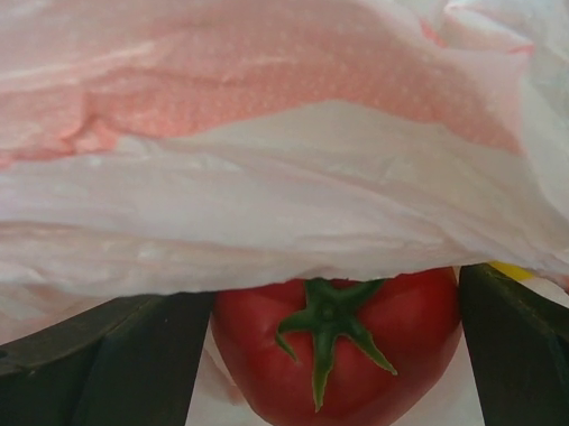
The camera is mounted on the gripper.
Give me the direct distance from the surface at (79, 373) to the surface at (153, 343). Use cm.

3 centimetres

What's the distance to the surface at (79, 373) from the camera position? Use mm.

79 millimetres

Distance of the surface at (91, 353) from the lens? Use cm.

8 centimetres

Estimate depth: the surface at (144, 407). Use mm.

103 millimetres

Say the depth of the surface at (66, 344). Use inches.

3 inches

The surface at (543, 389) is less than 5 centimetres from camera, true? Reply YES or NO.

NO

